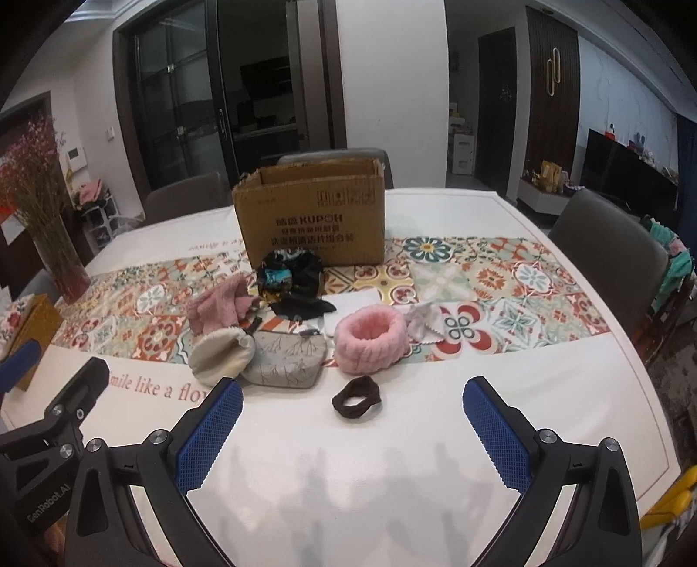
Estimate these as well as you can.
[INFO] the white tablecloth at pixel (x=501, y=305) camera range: 14.0 in
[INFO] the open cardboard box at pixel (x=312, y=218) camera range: 15.2 in
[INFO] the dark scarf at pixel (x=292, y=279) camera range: 15.2 in
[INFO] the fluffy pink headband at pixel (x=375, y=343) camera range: 10.3 in
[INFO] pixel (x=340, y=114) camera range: 48.1 in
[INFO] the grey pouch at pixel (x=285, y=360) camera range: 11.4 in
